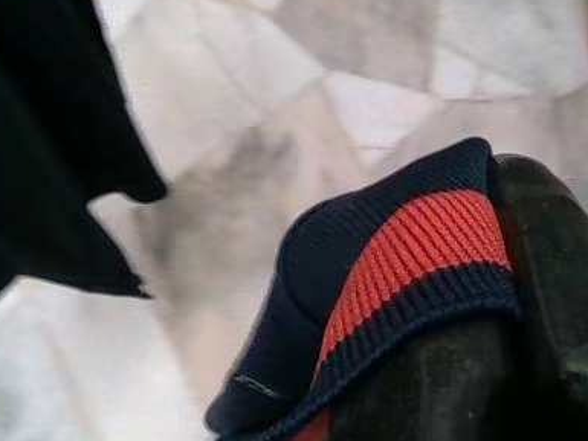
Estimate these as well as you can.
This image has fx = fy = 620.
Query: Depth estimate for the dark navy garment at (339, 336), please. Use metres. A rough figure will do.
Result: 0.06 m from the camera.
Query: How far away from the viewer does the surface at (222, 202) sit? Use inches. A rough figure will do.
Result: I'd estimate 35 in.
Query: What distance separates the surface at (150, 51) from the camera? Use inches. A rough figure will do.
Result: It's roughly 39 in from the lens.
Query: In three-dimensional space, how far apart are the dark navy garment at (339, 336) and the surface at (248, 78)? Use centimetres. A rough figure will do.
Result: 94 cm
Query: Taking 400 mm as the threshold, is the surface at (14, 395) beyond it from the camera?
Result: yes
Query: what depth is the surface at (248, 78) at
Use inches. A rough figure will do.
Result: Roughly 38 in from the viewpoint.
